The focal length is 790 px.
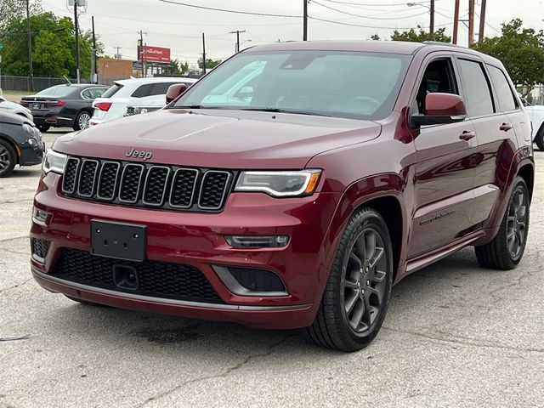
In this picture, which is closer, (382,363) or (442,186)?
(382,363)

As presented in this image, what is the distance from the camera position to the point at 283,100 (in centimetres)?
496

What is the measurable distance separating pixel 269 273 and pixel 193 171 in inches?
23.8

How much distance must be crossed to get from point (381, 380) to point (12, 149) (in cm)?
934

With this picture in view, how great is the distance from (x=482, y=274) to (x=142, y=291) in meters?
3.38

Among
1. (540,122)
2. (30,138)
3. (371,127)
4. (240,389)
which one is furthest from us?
(540,122)

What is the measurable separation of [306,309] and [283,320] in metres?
0.12

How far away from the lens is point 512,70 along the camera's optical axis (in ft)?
134

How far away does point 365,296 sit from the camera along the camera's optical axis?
4.26 metres

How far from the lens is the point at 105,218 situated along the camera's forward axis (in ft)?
12.6

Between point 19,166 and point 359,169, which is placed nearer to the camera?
point 359,169

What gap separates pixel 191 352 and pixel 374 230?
117 cm

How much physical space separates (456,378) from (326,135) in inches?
54.5

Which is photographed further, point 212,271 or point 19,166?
point 19,166

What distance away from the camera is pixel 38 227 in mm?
4191

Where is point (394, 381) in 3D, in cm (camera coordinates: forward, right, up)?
(380, 59, -86)

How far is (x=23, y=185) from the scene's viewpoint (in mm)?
11125

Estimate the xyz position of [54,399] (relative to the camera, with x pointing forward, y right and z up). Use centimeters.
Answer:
(348, -96, -87)

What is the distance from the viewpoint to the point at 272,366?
3.96 metres

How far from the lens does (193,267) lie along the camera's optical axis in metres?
3.74

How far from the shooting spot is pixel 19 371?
3832 mm

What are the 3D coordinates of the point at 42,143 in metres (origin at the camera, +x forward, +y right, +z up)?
(12.16, -3.56, 0.94)

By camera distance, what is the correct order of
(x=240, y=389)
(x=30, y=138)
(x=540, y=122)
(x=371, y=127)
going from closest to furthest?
(x=240, y=389) → (x=371, y=127) → (x=30, y=138) → (x=540, y=122)
